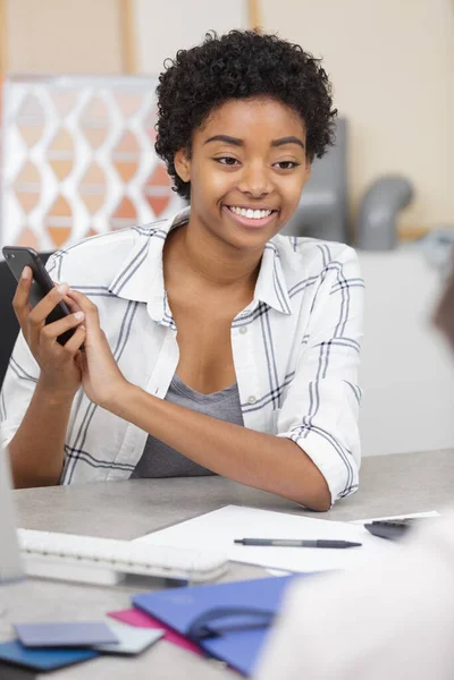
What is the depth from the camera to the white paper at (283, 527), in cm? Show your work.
Opposite edges: (136, 540), (388, 543)
Real size across the line of sight ≈ 24.7 cm
Apparent size = √((388 − 136)² + (543 − 540)²) = 252 px
Focal length ≈ 1560 px
Distance from the camera = focal length × real size / apparent size = 1560 × 24.7 / 252 = 152.9 cm
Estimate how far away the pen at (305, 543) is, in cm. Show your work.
Opposite edges: (234, 543), (361, 544)
Real size across the line of sight ≈ 12.1 cm
Apparent size = √((361 − 234)² + (544 − 543)²) = 127 px
Distance from the camera = focal length × real size / apparent size = 1560 × 12.1 / 127 = 148.6 cm
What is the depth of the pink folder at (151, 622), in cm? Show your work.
Opposite edges: (108, 612), (204, 654)
Real size across the line of sight ≈ 8.7 cm
Apparent size = √((204 − 108)² + (654 − 612)²) = 105 px
Distance from the camera = focal length × real size / apparent size = 1560 × 8.7 / 105 = 129.3 cm
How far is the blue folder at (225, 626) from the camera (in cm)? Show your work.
Opposite edges: (132, 602), (281, 602)
Real size across the line of sight ≈ 12.2 cm
Apparent size = 281 − 132 = 149 px
Distance from the camera = focal length × real size / apparent size = 1560 × 12.2 / 149 = 127.7 cm
